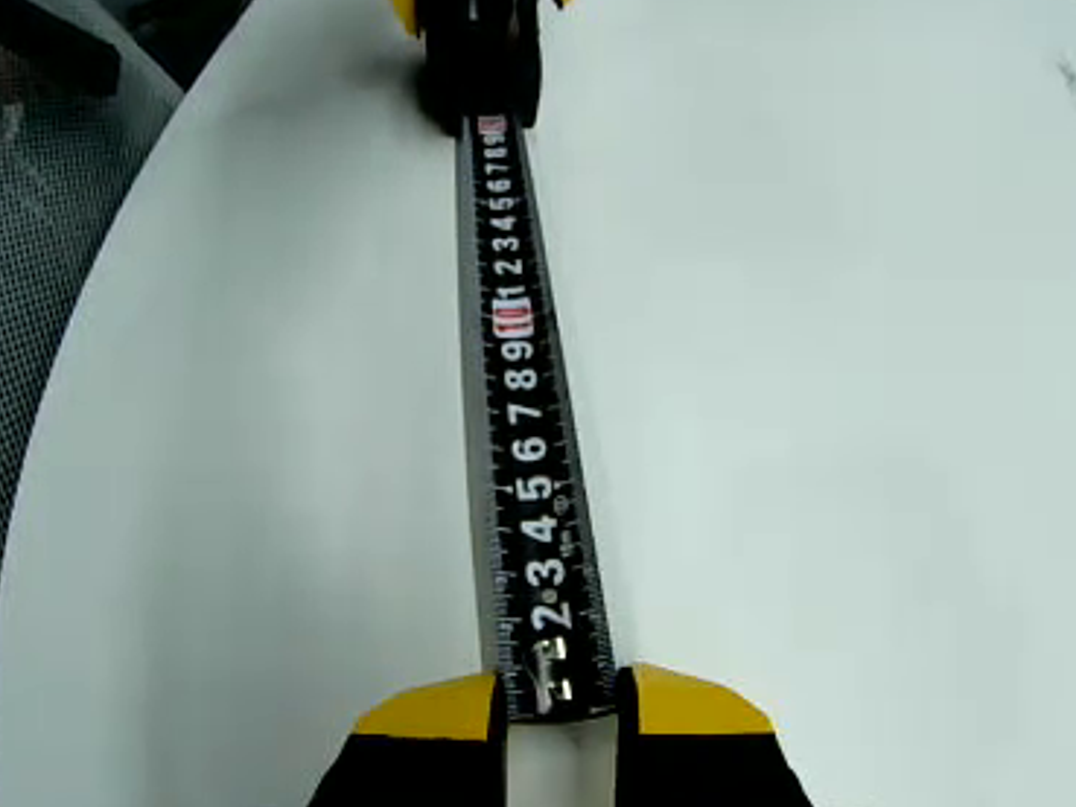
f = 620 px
Is the black tape measure seen at 552,659's width under 5 centimetres? Write 1 for yes and 0 for no.
1

How far does the camera sit from the black tape measure seen at 552,659? Roughly is fine. Write numbers in words.
Twelve centimetres

